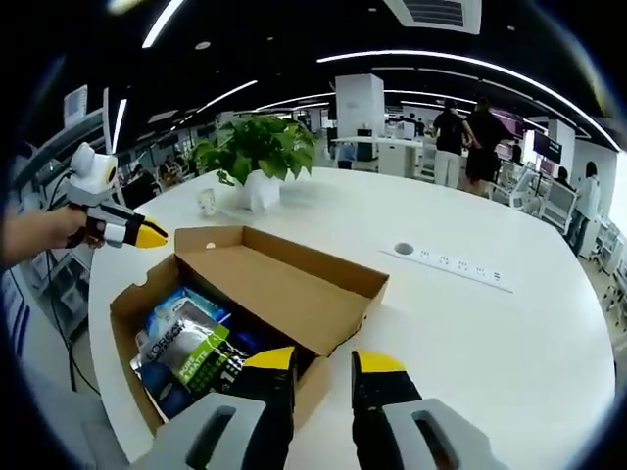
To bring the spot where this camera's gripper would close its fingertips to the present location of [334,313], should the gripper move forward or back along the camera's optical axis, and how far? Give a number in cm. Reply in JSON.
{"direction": "forward", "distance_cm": 9.2}

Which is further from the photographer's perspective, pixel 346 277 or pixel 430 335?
pixel 346 277

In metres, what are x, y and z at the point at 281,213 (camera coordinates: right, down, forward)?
(-0.115, -0.111, 0.579)

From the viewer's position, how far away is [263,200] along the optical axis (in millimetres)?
607

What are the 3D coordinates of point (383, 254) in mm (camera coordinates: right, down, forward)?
(120, 3, 391)

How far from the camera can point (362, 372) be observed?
7.7 cm

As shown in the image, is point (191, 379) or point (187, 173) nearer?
point (191, 379)

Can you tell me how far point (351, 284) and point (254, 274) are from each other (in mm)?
138

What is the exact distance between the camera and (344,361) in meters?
0.220

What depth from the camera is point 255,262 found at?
32.5 cm

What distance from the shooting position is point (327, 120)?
5004 millimetres

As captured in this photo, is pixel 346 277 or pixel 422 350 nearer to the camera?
pixel 422 350

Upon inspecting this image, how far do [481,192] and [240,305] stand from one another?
288.9cm

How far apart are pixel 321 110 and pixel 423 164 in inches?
156.08

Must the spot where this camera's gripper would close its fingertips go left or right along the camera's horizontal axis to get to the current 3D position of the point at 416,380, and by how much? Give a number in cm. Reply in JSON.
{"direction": "right", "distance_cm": 9.7}

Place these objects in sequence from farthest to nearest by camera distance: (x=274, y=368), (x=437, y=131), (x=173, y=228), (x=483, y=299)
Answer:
(x=437, y=131) > (x=173, y=228) > (x=483, y=299) > (x=274, y=368)

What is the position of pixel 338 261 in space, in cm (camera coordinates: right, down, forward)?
(2.4, 1.3, 29.8)

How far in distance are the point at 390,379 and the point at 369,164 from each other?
4.257m

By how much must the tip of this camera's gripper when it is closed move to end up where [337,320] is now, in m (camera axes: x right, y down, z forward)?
(0.005, 0.014, 0.077)

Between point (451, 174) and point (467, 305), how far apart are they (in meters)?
2.577

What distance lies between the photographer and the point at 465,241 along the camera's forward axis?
41.0 centimetres

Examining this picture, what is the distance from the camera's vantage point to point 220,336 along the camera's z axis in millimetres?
176

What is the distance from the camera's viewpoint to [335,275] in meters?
0.303

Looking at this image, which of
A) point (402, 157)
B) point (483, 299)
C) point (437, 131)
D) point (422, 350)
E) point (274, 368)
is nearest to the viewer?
point (274, 368)

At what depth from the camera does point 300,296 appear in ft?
0.809

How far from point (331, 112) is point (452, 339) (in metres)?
6.137

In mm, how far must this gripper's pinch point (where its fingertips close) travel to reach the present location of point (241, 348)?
100
